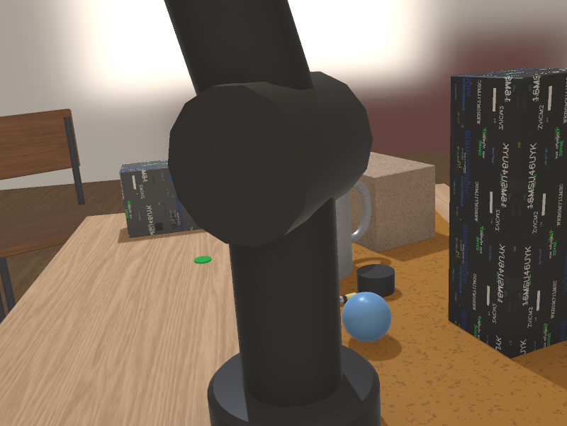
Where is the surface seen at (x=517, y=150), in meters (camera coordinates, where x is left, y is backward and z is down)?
(-0.157, -0.393, -0.042)

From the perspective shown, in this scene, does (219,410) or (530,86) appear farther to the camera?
(530,86)

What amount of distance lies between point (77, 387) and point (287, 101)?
0.967 ft

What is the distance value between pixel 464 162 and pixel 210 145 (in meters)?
0.230

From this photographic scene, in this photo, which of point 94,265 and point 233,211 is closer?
point 233,211

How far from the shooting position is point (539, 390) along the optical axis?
39.5cm

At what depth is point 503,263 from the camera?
424mm

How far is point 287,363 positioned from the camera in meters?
0.331

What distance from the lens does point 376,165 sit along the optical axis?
0.698 meters

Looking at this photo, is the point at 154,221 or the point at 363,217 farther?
the point at 154,221

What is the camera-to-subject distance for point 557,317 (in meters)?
0.444

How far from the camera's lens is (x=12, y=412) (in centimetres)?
41.9

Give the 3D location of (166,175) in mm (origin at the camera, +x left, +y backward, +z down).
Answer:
(156, -781, -51)

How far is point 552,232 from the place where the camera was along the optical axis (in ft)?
1.381

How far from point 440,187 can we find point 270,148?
70.6 centimetres

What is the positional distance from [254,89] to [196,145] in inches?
1.75

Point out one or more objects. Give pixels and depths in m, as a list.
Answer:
- ball (366, 317): 0.454 m
- box (509, 207): 0.409 m
- cap (376, 280): 0.547 m

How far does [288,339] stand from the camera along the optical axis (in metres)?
0.327
